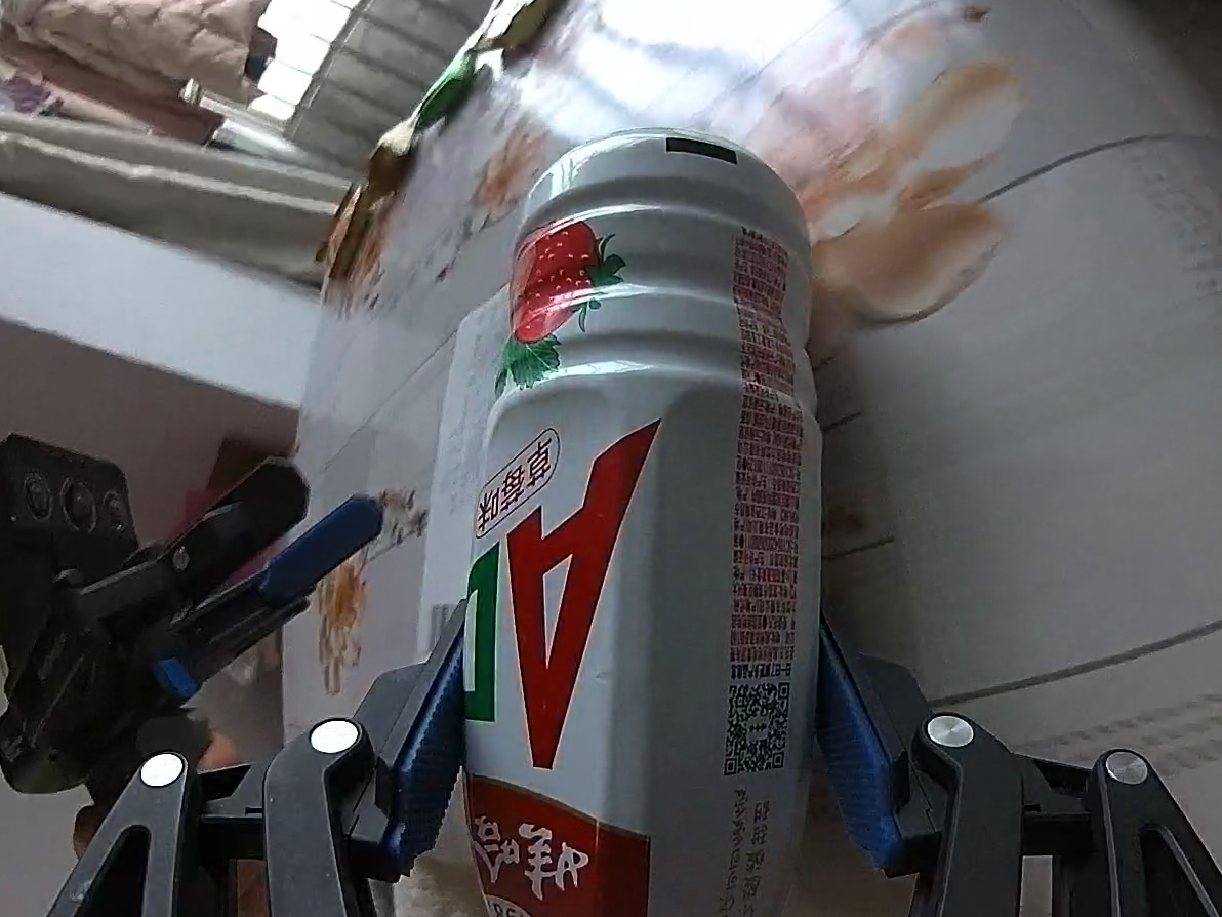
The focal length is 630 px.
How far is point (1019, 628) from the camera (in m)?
0.093
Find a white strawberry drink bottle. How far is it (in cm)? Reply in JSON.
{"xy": [643, 563], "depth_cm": 8.1}
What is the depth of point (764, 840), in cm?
8.2
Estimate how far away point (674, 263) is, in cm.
9.6
